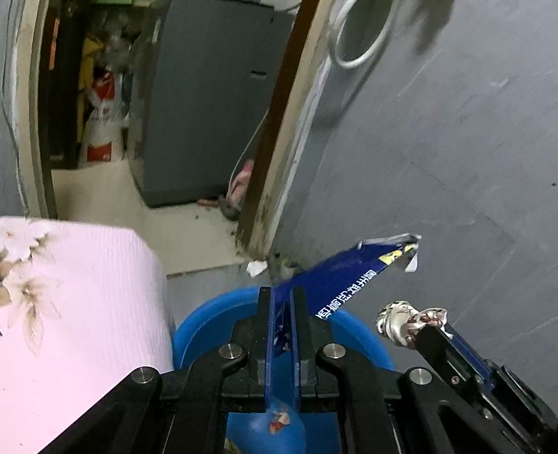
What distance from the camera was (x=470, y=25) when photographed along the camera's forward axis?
0.390 meters

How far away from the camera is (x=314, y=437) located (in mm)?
401

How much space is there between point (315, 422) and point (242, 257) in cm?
69.1

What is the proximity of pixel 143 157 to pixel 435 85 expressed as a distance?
99.8cm

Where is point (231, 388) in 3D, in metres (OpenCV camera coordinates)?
(-0.013, 0.045, 0.069)

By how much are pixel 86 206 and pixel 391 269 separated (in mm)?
1177

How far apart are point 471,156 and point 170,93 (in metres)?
0.910

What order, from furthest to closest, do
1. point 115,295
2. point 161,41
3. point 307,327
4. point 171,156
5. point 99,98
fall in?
point 99,98 > point 171,156 > point 161,41 > point 115,295 > point 307,327

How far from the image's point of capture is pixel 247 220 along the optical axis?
3.331 feet

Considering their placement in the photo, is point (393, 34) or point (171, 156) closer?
point (393, 34)

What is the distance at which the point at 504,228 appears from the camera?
0.434 metres

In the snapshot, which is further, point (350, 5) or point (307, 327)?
point (350, 5)

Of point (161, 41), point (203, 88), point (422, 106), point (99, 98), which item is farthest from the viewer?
point (99, 98)

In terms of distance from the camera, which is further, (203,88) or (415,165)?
(203,88)

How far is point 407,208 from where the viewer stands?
0.635 meters

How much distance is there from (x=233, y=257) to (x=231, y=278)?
0.352ft

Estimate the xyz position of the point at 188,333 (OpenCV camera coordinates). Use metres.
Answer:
(-0.104, 0.123, 0.299)

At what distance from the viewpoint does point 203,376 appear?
0.069m

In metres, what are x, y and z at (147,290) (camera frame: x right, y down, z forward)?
(-0.119, 0.058, 0.231)

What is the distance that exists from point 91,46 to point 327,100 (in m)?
1.185

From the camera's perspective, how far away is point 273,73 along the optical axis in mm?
1007

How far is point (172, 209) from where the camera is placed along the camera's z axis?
3.756 ft

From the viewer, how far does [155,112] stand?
85.5 centimetres
